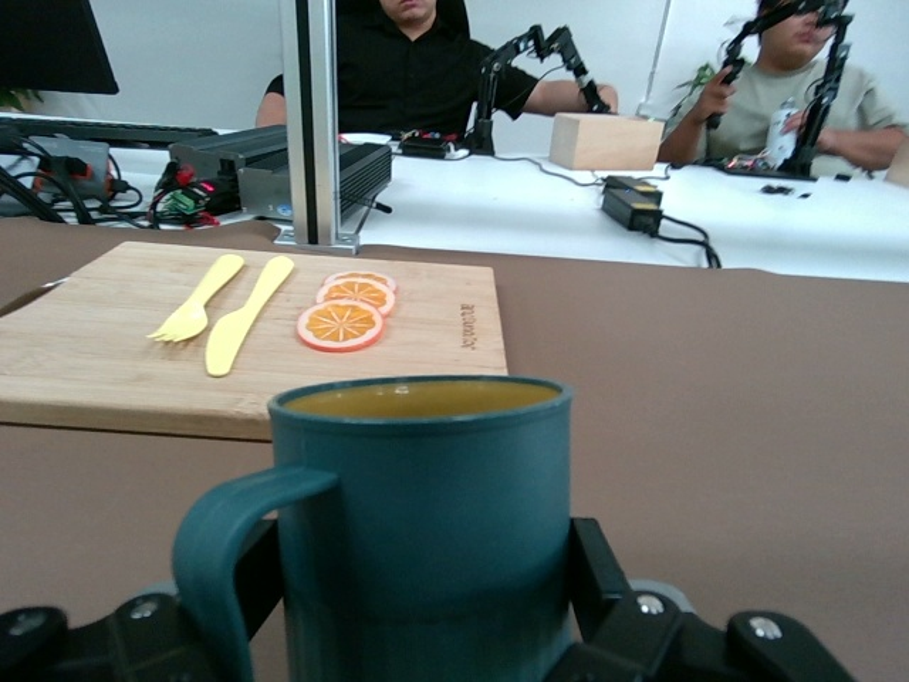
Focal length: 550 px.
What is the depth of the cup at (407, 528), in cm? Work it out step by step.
Real span ≈ 8.5 cm
Opposite edges: (179, 528), (568, 528)
Span in the image = 568 − 179 = 389 px
Depth = focal length × real span ÷ span in the image = 550 × 8.5 ÷ 389 = 12.0 cm
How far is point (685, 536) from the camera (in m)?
0.25
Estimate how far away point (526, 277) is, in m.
0.52
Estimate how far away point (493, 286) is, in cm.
45.6
